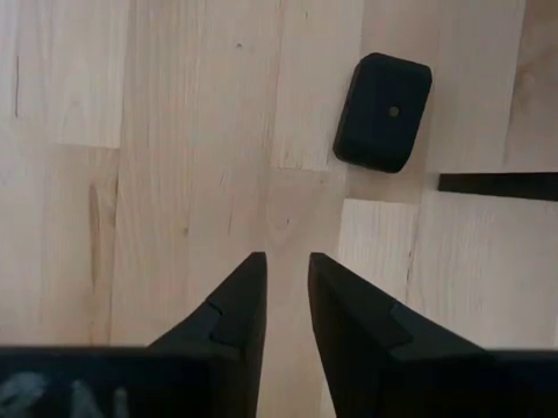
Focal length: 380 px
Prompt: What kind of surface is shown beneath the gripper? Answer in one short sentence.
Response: It is a light-coloured wooden surface made of joined planks.

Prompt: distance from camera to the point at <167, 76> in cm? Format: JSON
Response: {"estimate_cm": 22.5}

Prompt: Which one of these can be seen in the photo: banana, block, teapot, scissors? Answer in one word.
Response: Block

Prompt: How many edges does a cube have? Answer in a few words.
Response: 12 edges

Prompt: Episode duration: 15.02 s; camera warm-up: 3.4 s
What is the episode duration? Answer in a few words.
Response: 15.02 s

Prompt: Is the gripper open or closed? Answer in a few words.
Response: Partly open

